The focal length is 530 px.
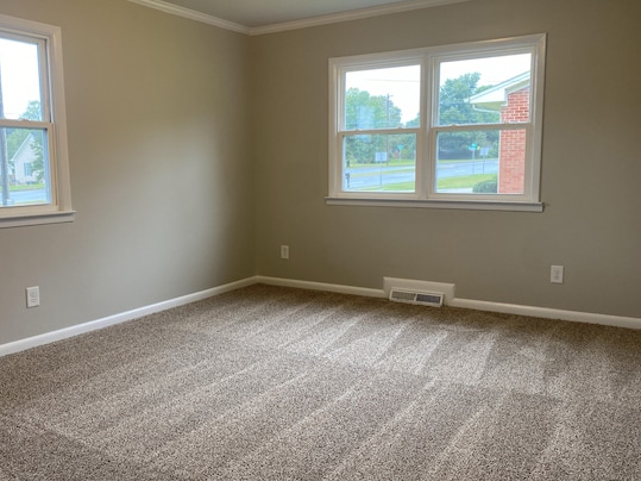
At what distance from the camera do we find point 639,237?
3.79m

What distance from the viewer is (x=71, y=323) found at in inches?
148

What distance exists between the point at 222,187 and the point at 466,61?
2418mm

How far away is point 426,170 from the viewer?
4.51m

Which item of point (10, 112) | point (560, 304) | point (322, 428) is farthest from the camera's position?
point (560, 304)

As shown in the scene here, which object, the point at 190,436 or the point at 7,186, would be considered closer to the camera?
the point at 190,436

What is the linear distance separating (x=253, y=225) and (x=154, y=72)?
6.05 feet

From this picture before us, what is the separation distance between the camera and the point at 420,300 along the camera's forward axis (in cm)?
461

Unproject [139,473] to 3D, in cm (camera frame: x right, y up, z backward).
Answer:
(-71, -92, -206)

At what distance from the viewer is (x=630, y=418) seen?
2545 millimetres

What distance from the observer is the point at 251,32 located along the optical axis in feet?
16.9

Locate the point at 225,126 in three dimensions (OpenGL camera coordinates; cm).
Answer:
(-90, 108, -497)

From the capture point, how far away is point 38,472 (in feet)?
6.74

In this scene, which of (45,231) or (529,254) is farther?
(529,254)

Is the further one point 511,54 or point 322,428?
point 511,54

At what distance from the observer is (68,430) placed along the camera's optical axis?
240cm

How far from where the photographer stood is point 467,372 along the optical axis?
312 centimetres

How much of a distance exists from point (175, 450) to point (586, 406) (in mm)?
1993

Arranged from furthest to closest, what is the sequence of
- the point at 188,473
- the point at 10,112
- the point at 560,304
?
1. the point at 560,304
2. the point at 10,112
3. the point at 188,473

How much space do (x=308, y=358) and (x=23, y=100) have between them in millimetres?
2493

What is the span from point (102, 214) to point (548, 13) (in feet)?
11.9

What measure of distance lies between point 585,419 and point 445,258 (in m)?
2.11

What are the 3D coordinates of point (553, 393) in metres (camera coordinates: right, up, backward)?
(1.23, -0.81, -2.82)
